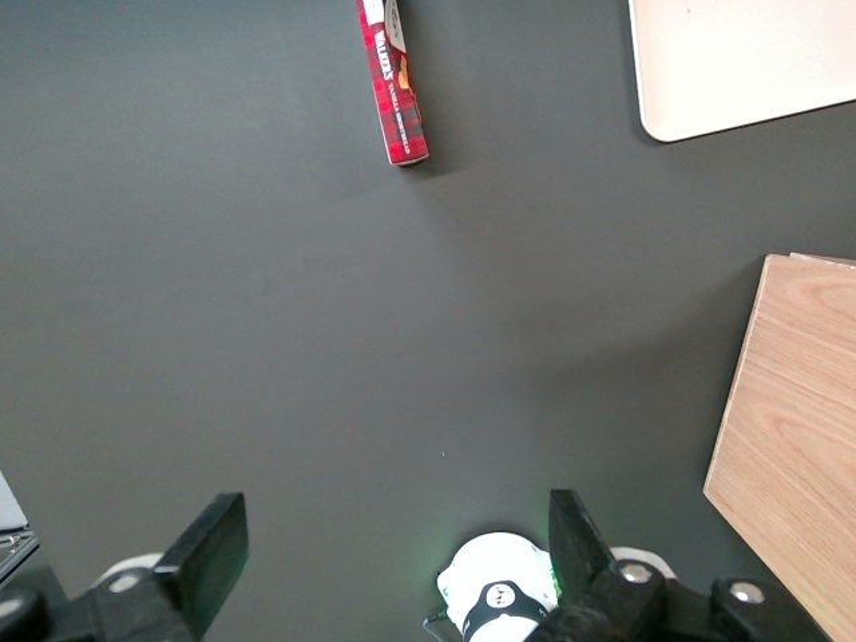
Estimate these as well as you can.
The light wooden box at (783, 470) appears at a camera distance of 59cm.
